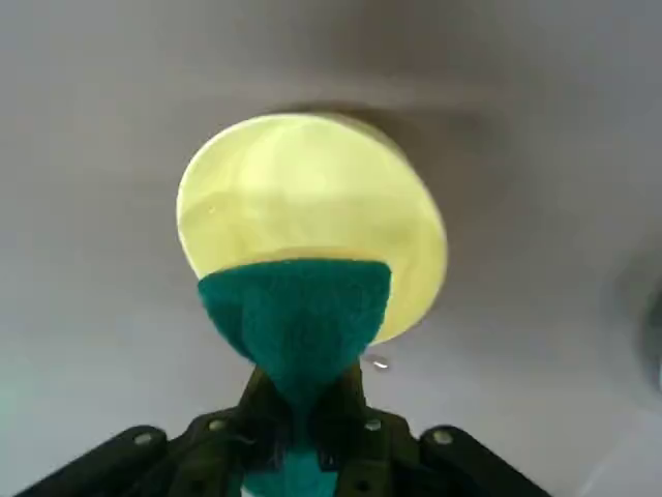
[INFO] the dish @ x=309, y=197 z distance from camera: 201 mm
[INFO] lens-to-sponge @ x=295, y=315 distance: 123 mm
[INFO] d(the spot at pixel x=36, y=109, the spot at pixel x=310, y=370): 210 mm
[INFO] the sponge @ x=295, y=315–the dish @ x=309, y=197 distance: 91 mm
[INFO] the spot at pixel x=36, y=109 depth estimate: 212 mm
[INFO] depth to the spot at pixel x=310, y=370: 122 mm
